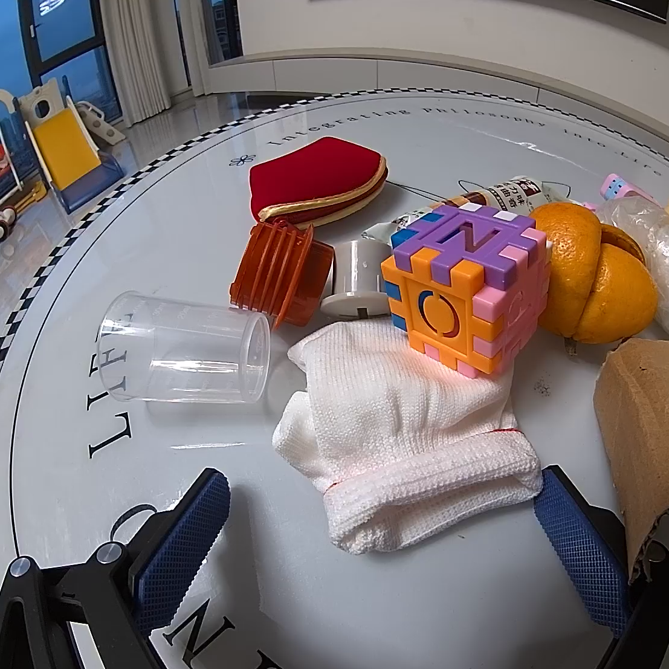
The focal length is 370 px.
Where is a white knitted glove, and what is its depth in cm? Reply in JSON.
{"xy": [410, 446], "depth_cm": 10.1}
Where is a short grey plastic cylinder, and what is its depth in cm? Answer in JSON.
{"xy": [356, 297], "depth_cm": 12.7}
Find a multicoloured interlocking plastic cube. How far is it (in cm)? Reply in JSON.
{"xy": [466, 275], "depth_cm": 8.8}
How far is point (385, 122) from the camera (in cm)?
30.9
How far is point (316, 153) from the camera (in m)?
0.19
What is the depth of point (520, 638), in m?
0.09
